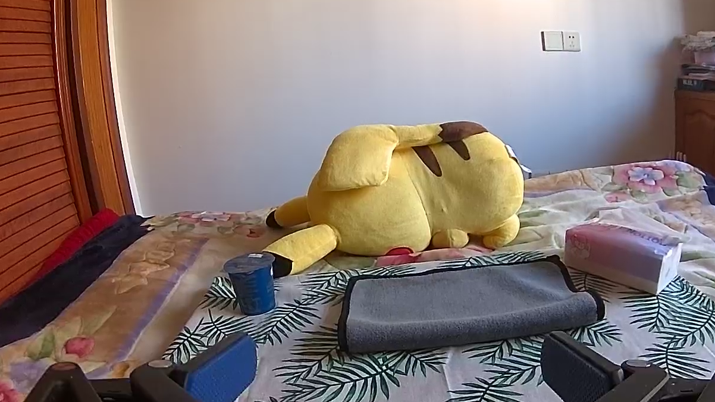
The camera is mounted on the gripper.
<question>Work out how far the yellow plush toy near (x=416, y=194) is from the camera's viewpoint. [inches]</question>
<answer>28.4 in</answer>
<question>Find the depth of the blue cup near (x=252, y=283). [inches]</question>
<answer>20.3 in</answer>
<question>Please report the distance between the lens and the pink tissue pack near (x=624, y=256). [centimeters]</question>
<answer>50.9 cm</answer>
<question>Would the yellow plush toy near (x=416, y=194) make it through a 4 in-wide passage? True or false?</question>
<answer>False</answer>
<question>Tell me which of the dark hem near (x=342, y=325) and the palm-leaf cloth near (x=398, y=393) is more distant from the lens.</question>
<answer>The dark hem</answer>
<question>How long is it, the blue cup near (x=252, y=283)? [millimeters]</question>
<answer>77 mm</answer>
